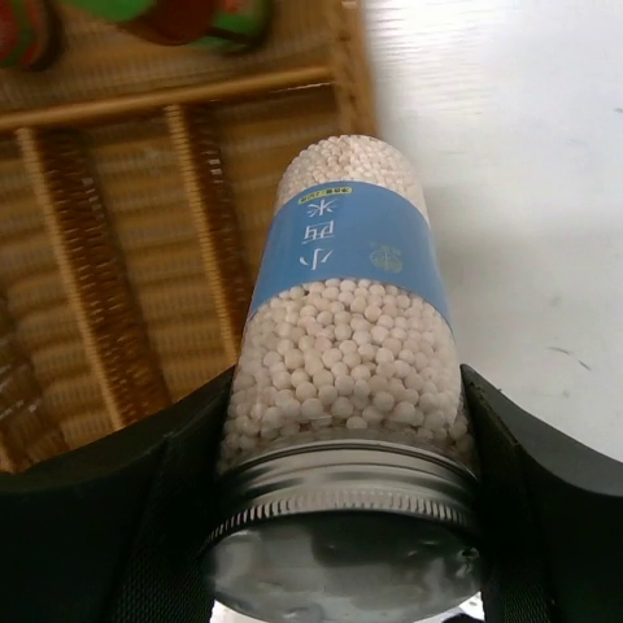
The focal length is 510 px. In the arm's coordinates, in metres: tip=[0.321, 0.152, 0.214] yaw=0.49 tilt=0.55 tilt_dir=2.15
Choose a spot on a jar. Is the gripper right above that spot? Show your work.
Jar: at (348, 522)
Going straight down, the gripper lands at: (355, 375)
Gap right in the picture ~ 0.006 m
Gap up in the picture ~ 0.007 m, ignoring height (the point only appears below the landing spot because of the viewpoint)
Picture right, in the arm's axes = (cos(yaw), sin(yaw)) = (cos(0.49), sin(0.49)) = (0.882, 0.471)
Picture up, in the arm's axes = (-sin(yaw), cos(yaw)) = (-0.471, 0.882)
Move = gap right * picture right + gap up * picture up = 0.006 * (0.882, 0.471) + 0.007 * (-0.471, 0.882) = (0.002, 0.009) m
Target = tip + move = (0.321, 0.152) + (0.002, 0.009) = (0.323, 0.161) m
Length of the move = sqrt(0.002**2 + 0.009**2) = 0.009 m
Lined up (within 0.02 m)? 0.009 < 0.02, so yes
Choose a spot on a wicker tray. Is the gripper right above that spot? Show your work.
Wicker tray: at (123, 168)
Going straight down, the gripper lands at: (355, 375)
Gap right in the picture ~ -0.167 m
Gap up in the picture ~ 0.047 m
Picture right, in the arm's axes = (cos(yaw), sin(yaw)) = (cos(0.49), sin(0.49)) = (0.882, 0.471)
Picture up, in the arm's axes = (-sin(yaw), cos(yaw)) = (-0.471, 0.882)
Move = gap right * picture right + gap up * picture up = -0.167 * (0.882, 0.471) + 0.047 * (-0.471, 0.882) = (-0.169, -0.037) m
Target = tip + move = (0.321, 0.152) + (-0.169, -0.037) = (0.152, 0.115) m
Length of the move = sqrt((-0.169)**2 + (-0.037)**2) = 0.173 m
Lined up (within 0.02 m)? 0.173 >= 0.02, so no
